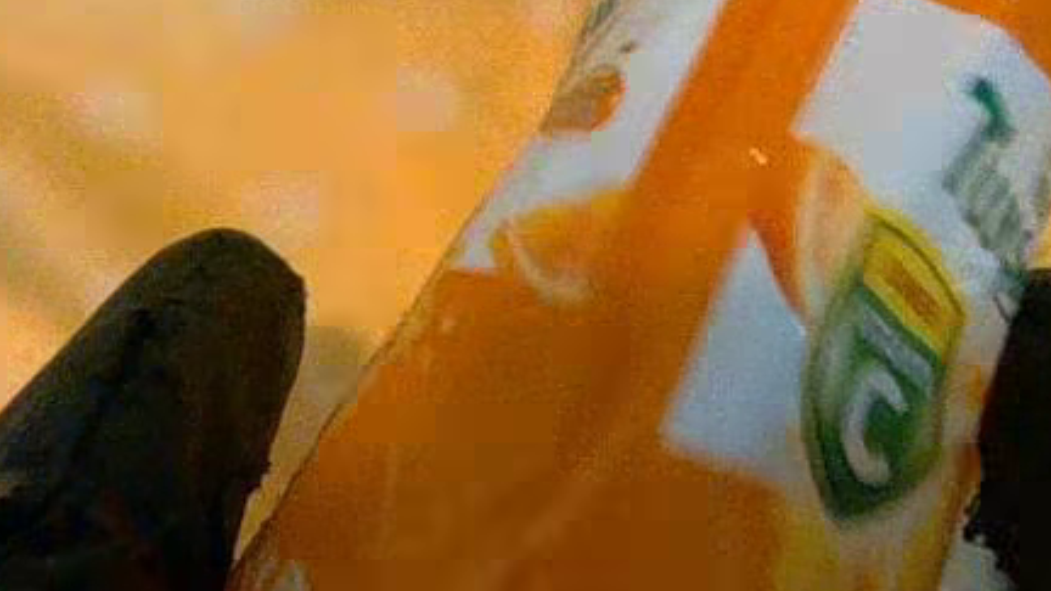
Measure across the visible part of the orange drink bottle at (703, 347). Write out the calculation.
Real span ≈ 4.8 cm
Endpoints: (444, 260), (985, 443)
Span in pixels = √((985 − 444)² + (443 − 260)²) = 571 px
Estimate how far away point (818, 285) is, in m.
0.07
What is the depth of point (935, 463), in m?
0.08
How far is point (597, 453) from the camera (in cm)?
6.8
